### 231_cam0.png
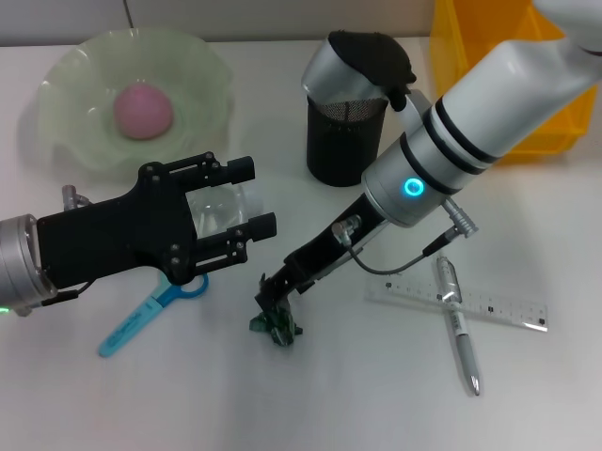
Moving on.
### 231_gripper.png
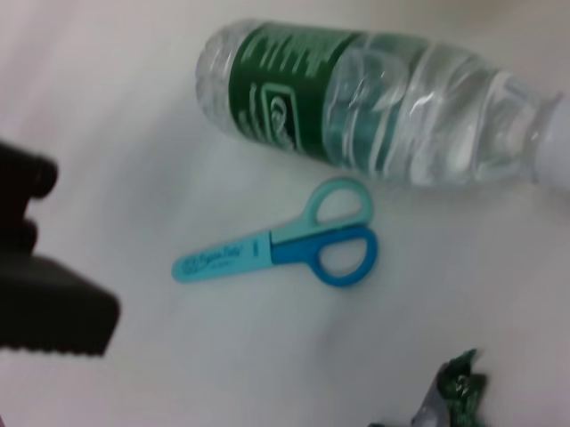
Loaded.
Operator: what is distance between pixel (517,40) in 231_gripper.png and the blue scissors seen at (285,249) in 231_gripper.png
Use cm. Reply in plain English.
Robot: The distance separating pixel (517,40) in 231_gripper.png and the blue scissors seen at (285,249) in 231_gripper.png is roughly 14.0 centimetres.
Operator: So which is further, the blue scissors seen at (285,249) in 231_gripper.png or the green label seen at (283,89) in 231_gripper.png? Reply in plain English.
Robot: For the blue scissors seen at (285,249) in 231_gripper.png versus the green label seen at (283,89) in 231_gripper.png, the deeper object is the blue scissors.
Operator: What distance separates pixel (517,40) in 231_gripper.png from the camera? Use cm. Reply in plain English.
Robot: Relative to the camera, pixel (517,40) in 231_gripper.png sits at a depth of 23.7 centimetres.
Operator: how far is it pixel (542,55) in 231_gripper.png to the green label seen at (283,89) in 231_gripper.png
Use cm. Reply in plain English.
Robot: Going straight from pixel (542,55) in 231_gripper.png to the green label seen at (283,89) in 231_gripper.png covers 11.1 centimetres.
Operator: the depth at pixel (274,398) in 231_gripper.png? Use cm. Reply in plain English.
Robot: The z-distance from the camera to pixel (274,398) in 231_gripper.png is 25.3 centimetres.
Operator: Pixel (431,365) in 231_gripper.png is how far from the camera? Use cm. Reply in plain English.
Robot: The camera sees pixel (431,365) in 231_gripper.png at a depth of 22.0 centimetres.
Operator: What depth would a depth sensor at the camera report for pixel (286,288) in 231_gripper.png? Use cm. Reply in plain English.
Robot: Along the camera's viewing axis, pixel (286,288) in 231_gripper.png is 26.5 centimetres out.
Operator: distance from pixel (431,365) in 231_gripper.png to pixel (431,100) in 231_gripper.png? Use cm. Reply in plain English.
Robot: The Euclidean distance from pixel (431,365) in 231_gripper.png to pixel (431,100) in 231_gripper.png measures 10.5 centimetres.
